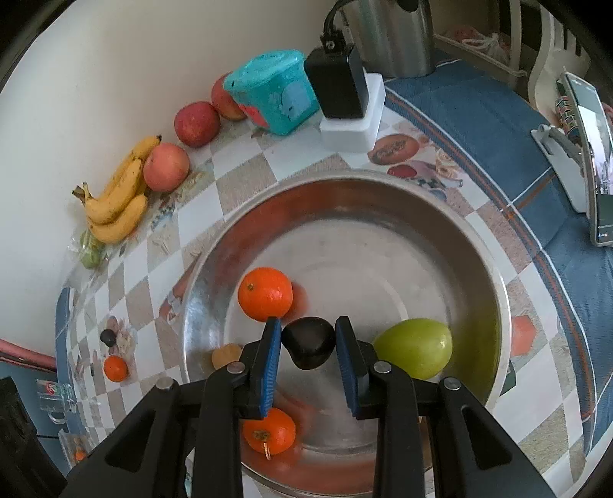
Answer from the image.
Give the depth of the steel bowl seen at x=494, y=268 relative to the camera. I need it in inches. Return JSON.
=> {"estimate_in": 4.1}
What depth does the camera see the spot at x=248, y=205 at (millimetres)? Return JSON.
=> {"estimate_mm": 183}
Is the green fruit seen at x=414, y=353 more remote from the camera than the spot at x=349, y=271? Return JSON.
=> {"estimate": false}
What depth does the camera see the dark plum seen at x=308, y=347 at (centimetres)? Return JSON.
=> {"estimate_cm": 11.4}
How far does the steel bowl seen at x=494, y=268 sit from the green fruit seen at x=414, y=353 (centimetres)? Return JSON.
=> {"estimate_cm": 7.0}
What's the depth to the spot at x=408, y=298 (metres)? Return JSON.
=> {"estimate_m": 0.151}
